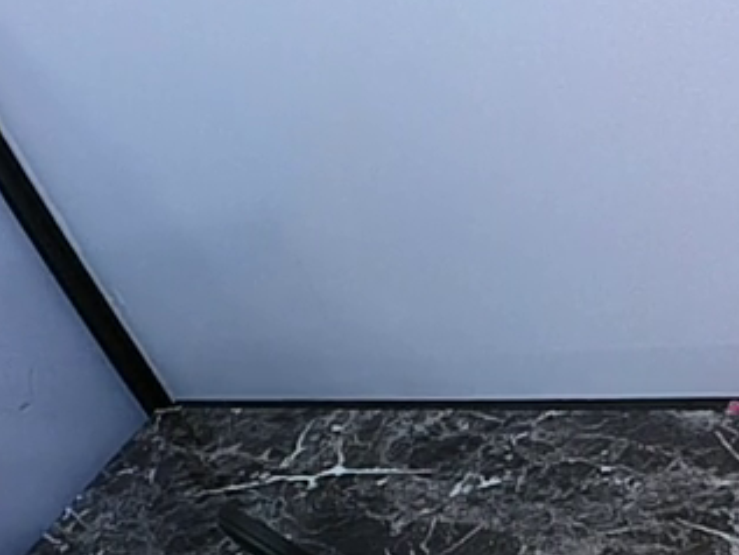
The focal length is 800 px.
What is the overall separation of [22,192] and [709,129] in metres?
0.76

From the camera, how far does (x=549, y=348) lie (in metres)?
0.67

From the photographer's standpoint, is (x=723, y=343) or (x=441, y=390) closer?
(x=723, y=343)

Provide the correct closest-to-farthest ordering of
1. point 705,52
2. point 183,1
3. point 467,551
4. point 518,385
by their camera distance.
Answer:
1. point 705,52
2. point 467,551
3. point 183,1
4. point 518,385

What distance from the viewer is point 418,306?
72.0cm

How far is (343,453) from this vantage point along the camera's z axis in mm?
738

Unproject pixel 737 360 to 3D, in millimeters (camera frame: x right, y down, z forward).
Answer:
(290, 58, 582)

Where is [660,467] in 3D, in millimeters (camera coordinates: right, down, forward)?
(217, 135, 553)

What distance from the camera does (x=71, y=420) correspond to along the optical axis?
3.101 ft

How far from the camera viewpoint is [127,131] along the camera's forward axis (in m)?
0.78

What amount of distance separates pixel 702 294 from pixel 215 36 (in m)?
0.45

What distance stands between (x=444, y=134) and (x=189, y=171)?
10.99 inches

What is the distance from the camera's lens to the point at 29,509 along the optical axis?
87.7 cm

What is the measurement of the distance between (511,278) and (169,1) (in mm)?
376

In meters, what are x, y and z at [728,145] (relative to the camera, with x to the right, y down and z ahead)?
(0.242, -0.093, 0.500)

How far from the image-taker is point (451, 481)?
2.100 feet

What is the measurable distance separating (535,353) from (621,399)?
0.09 metres

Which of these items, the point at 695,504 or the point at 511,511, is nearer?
the point at 695,504

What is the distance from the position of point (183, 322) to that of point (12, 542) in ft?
1.12

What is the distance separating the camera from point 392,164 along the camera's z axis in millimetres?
647

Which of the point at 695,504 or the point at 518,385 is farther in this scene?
the point at 518,385

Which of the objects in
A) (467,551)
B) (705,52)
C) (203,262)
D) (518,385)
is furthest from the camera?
(203,262)

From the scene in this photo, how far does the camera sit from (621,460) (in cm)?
58.0
